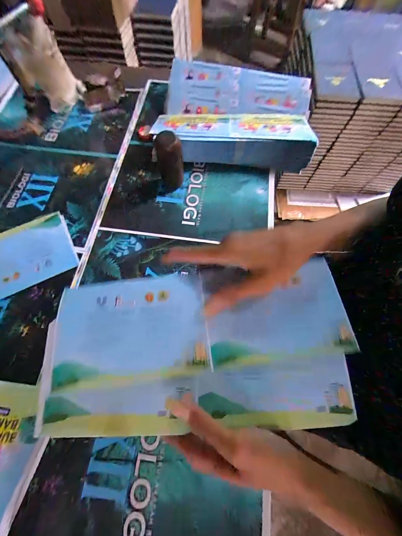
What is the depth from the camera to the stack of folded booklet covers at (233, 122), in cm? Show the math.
Edges: (153, 123), (317, 145)
Physical span across the line of sight ≈ 35.3 cm
Span in pixels = √((317 - 153)² + (145 - 123)²) = 165 px
Focal length ≈ 220 px
Depth = focal length × physical span / span in pixels = 220 × 35.3 / 165 = 47.1 cm
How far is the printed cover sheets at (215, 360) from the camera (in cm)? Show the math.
Edges: (43, 362), (358, 346)
Physical span across the line of sight ≈ 32.9 cm
Span in pixels = √((358 - 43)² + (362 - 346)²) = 315 px
Depth = focal length × physical span / span in pixels = 220 × 32.9 / 315 = 23.0 cm
